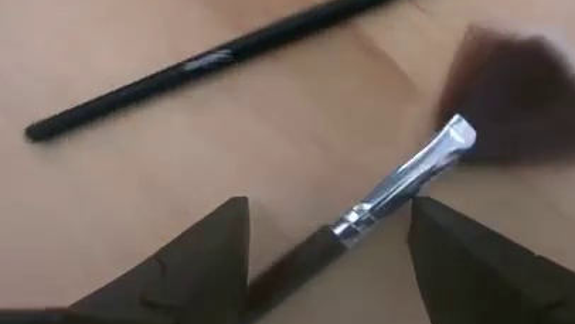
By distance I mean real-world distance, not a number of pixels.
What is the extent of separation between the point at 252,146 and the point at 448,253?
0.167ft

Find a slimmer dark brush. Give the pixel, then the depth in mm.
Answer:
[265, 30], 114 mm

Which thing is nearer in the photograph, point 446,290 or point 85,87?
point 446,290

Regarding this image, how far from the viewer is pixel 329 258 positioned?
0.107m

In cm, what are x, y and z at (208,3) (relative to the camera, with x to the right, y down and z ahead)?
(-2.0, -4.1, 11.8)

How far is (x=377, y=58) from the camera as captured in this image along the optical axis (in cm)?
11.1

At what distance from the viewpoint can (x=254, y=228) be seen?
0.110 meters

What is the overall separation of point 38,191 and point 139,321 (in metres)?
0.088

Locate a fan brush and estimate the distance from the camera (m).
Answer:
(463, 136), 0.107 m

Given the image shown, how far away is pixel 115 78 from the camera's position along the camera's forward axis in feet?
0.389

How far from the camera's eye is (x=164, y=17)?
11.9 centimetres

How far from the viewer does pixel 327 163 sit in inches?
4.32

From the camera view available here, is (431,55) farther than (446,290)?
Yes

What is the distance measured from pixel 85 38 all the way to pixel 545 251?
12.4cm

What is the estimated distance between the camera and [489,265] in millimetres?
74

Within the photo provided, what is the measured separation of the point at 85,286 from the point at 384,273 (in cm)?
7.1

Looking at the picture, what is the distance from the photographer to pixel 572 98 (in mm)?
105

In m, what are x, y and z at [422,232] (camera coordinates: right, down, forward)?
(0.029, 0.015, 0.099)
